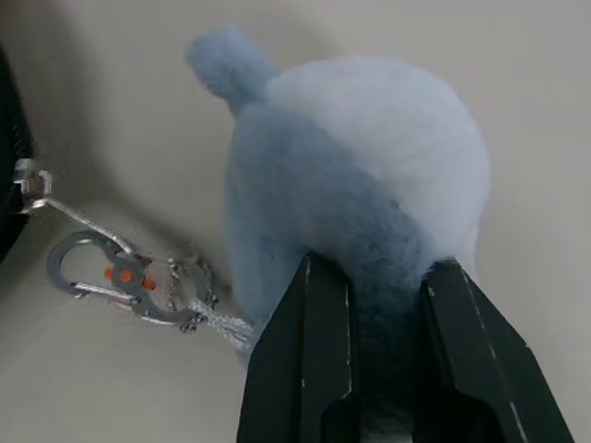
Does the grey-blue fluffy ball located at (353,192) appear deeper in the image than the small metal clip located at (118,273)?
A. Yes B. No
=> B
